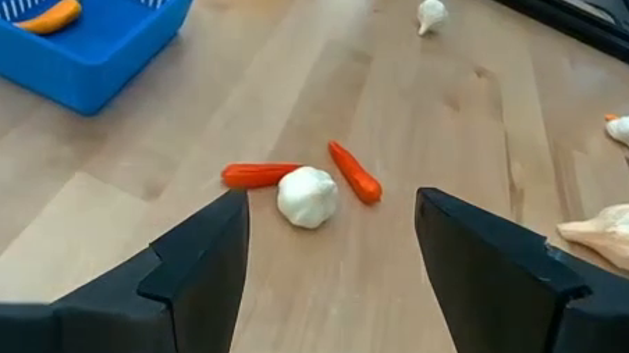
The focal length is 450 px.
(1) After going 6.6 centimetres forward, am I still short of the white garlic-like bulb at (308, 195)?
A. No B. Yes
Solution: B
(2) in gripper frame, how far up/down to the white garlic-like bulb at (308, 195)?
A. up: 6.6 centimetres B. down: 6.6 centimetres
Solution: B
